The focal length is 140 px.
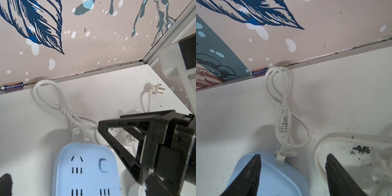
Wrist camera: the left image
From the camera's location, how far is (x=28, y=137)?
21.1cm

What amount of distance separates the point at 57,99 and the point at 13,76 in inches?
3.84

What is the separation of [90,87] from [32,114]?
0.533 ft

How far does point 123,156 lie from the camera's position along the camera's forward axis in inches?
6.35

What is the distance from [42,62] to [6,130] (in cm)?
14.9

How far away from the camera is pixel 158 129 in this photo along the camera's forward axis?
133 millimetres

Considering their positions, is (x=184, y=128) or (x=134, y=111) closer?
(x=184, y=128)

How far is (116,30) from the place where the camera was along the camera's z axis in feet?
1.212

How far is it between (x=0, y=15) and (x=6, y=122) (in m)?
0.150

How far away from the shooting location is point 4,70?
0.768ft

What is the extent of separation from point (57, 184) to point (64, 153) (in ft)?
0.123

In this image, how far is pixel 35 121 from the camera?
232 millimetres

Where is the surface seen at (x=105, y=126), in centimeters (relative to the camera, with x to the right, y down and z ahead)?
(0.8, 3.6, 18.8)

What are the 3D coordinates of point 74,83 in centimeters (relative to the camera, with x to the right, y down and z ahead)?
(-6.1, -3.4, 33.2)

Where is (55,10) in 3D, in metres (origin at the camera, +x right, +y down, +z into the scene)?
(-0.073, -0.137, 0.224)

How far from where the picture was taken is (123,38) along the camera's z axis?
16.45 inches

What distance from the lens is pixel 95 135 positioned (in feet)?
0.912

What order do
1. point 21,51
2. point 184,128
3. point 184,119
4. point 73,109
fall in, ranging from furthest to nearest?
1. point 73,109
2. point 21,51
3. point 184,119
4. point 184,128

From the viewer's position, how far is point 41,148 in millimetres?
212

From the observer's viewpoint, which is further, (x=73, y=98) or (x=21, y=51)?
(x=73, y=98)

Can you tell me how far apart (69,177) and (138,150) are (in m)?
0.098

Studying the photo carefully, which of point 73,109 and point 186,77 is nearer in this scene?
point 186,77

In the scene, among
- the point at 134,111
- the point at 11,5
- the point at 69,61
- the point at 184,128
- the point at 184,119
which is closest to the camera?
the point at 184,128
